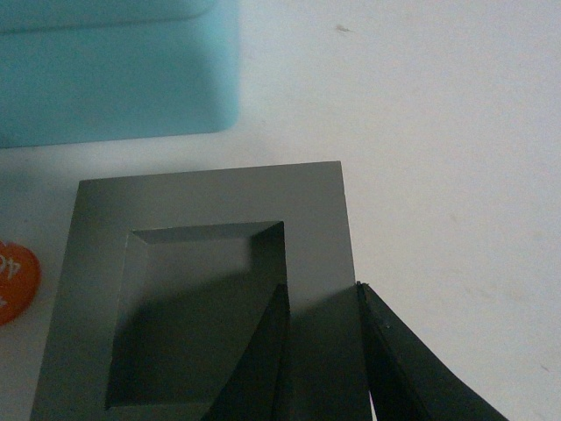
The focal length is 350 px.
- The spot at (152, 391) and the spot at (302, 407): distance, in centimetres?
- 4.3 centimetres
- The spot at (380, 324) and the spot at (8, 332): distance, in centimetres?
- 20.6 centimetres
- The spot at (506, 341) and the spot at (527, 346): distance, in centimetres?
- 1.0 centimetres
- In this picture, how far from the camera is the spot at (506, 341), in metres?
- 0.175 metres
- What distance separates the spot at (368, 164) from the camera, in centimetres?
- 22.0 centimetres
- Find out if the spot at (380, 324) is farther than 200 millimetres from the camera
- no
